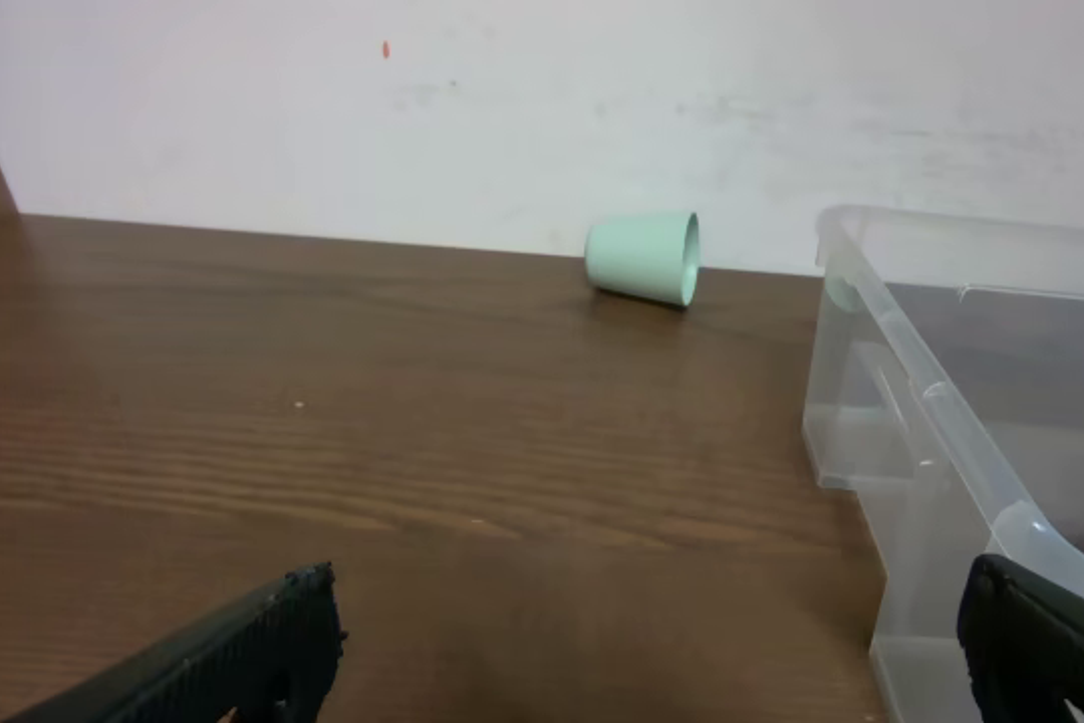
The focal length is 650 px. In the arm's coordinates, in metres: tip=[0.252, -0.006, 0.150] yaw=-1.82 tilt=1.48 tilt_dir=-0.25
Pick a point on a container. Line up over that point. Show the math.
Container: pixel (1040, 410)
Where the gripper would land: below the picture
Gap right in the picture ≈ 0.274 m
Gap up in the picture ≈ 0.278 m
Picture right, in the arm's axes = (cos(yaw), sin(yaw)) = (cos(-1.82), sin(-1.82)) = (-0.247, -0.969)
Picture up, in the arm's axes = (-sin(yaw), cos(yaw)) = (0.969, -0.247)
Move = gap right · picture right + gap up · picture up = 0.274 · (-0.247, -0.969) + 0.278 · (0.969, -0.247) = (0.202, -0.334) m
New position = tip + move = (0.252, -0.006) + (0.202, -0.334) = (0.454, -0.340) m
Length of the move = √(0.202² + (-0.334)²) = 0.390 m
Lined up already (within 0.02 m)? 0.390 ≥ 0.02, so no
